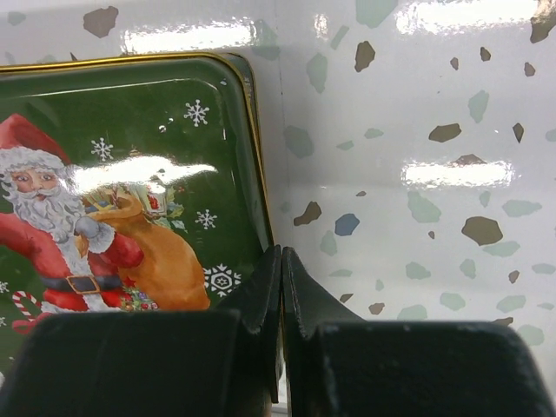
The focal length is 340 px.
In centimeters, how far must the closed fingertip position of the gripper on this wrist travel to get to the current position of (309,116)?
7.0

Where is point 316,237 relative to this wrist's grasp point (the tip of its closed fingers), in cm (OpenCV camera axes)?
(2.0, -0.4, 5.1)

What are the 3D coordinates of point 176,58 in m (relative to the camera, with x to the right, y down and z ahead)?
(-0.037, -0.053, 0.117)

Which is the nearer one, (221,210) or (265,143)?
(221,210)

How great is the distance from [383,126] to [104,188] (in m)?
0.127

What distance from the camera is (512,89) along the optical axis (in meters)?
0.148

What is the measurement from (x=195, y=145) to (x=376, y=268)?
131mm

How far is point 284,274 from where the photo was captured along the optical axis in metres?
0.113

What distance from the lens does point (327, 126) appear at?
0.557 feet

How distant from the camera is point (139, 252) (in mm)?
146

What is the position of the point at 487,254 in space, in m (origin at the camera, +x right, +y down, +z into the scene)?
(0.111, 0.023, 0.186)

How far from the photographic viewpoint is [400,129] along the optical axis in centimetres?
16.4

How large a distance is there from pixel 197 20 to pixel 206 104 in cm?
7.0

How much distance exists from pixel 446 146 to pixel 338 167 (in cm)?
5.3

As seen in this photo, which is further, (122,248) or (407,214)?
(407,214)

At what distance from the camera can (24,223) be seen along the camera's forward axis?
14.5 centimetres

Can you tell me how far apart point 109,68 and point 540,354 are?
27.5 centimetres

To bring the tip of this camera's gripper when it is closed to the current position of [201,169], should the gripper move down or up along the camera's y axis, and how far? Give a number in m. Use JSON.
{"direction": "up", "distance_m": 0.034}

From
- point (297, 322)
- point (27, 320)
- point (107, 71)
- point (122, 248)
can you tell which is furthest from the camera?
point (27, 320)

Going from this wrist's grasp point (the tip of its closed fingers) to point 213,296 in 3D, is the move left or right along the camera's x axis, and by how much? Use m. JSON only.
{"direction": "left", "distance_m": 0.031}

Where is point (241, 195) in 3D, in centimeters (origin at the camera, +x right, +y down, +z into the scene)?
(-1.7, -0.7, 13.0)

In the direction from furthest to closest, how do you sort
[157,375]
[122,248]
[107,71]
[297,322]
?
[122,248], [107,71], [297,322], [157,375]

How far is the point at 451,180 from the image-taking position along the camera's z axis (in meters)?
0.171

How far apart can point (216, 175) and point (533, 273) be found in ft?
0.587

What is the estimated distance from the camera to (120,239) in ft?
0.472

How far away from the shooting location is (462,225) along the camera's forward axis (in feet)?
0.593

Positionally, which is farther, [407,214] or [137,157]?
[407,214]
